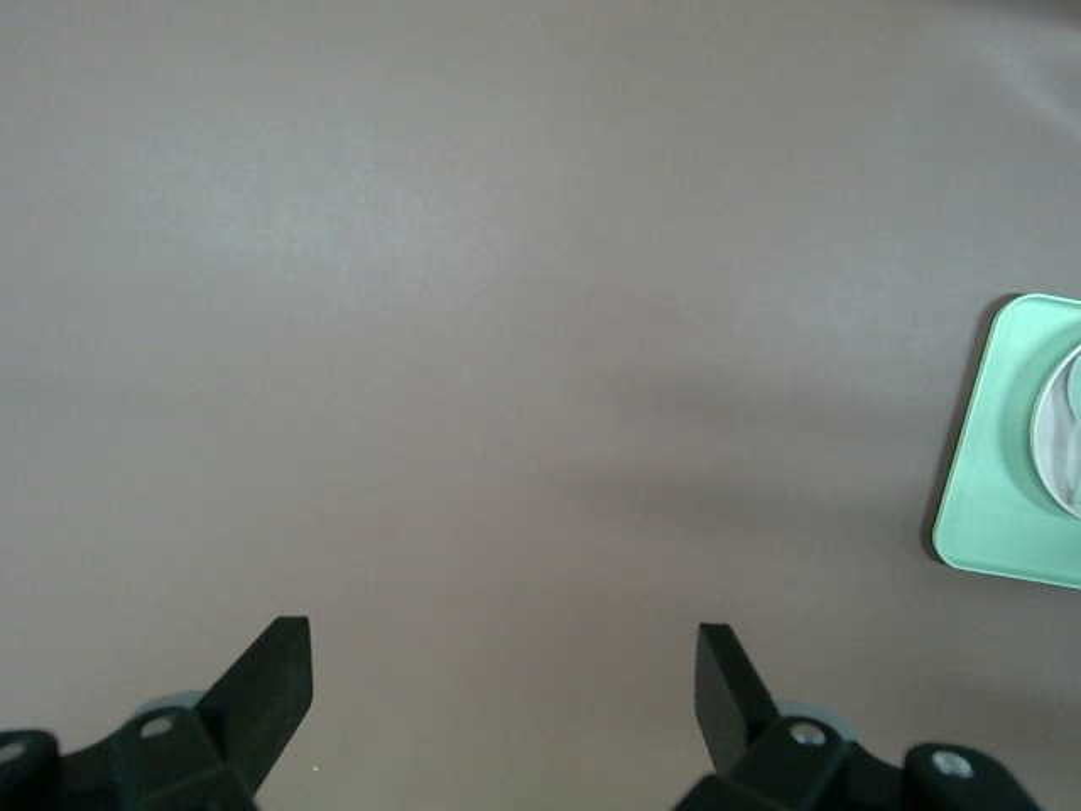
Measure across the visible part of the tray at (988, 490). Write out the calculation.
Real span ≈ 26.1 cm
Edges: (1006, 303), (1006, 575)
Span in pixels = 575 - 303 = 272 px
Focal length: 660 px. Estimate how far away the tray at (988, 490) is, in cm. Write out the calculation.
Depth = focal length · real span / span in pixels = 660 · 26.1 / 272 = 63.3 cm
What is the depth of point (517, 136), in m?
0.568
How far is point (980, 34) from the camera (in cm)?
56.1
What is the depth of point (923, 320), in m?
0.597
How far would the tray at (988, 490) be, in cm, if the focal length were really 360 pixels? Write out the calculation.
Depth = focal length · real span / span in pixels = 360 · 26.1 / 272 = 34.5 cm
